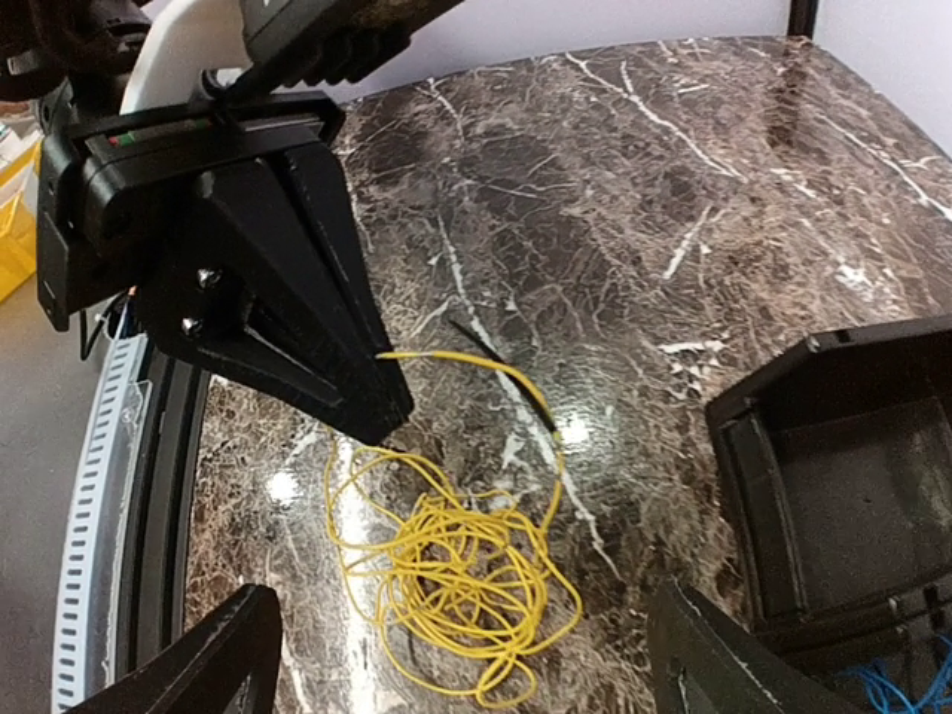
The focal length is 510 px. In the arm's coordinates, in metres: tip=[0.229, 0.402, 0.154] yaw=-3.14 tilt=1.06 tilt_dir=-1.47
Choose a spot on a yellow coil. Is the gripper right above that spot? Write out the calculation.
Yellow coil: at (464, 576)
Spot straight below the gripper: (516, 644)
Offset right in the picture ≈ -0.024 m
Offset up in the picture ≈ 0.034 m
Picture right, in the arm's axes = (cos(yaw), sin(yaw)) = (cos(-3.14), sin(-3.14)) = (-1.000, -0.002)
Picture up, in the arm's axes = (-sin(yaw), cos(yaw)) = (0.002, -1.000)
Move = offset right * picture right + offset up * picture up = -0.024 * (-1.000, -0.002) + 0.034 * (0.002, -1.000) = (0.024, -0.034) m
Target = tip + move = (0.229, 0.402) + (0.024, -0.034) = (0.253, 0.368) m
Length of the move = sqrt(0.024^2 + (-0.034)^2) = 0.042 m
Lined up (within 0.02 m)? 0.042 >= 0.02, so no
